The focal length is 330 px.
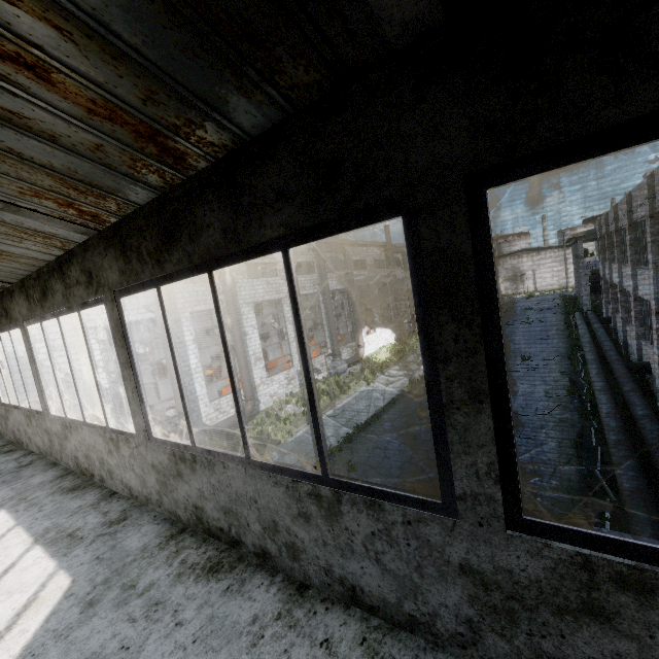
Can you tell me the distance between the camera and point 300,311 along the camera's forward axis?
1915 millimetres

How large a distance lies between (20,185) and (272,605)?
342cm

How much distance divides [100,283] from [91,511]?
260cm

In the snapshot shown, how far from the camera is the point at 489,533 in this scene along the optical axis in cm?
150

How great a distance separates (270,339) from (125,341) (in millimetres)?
38634

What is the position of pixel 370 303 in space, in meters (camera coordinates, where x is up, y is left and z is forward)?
(2.84, -4.40, 35.62)

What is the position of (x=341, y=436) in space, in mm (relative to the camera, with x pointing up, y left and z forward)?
(-4978, -553, 15391)

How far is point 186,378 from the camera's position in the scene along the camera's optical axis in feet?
56.7

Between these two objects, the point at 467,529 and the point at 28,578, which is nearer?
the point at 467,529

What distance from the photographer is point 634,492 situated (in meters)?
7.21

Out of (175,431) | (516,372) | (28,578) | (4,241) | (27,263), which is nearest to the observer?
(28,578)

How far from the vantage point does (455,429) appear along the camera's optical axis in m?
1.50

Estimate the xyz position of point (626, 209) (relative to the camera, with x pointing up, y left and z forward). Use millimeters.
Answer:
(5629, -13939, 15461)

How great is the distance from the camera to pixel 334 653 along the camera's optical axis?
72.4 inches

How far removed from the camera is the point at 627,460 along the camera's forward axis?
27.2 feet

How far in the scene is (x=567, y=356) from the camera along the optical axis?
2067cm

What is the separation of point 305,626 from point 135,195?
316 centimetres

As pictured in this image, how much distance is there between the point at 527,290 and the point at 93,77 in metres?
75.3

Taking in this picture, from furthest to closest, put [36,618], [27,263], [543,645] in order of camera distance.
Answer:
[27,263] → [36,618] → [543,645]

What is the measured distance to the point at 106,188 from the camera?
2.41 meters

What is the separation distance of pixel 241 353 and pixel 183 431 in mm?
5009

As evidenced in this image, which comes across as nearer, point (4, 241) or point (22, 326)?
point (4, 241)

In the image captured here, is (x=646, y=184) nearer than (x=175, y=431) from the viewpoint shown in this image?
Yes
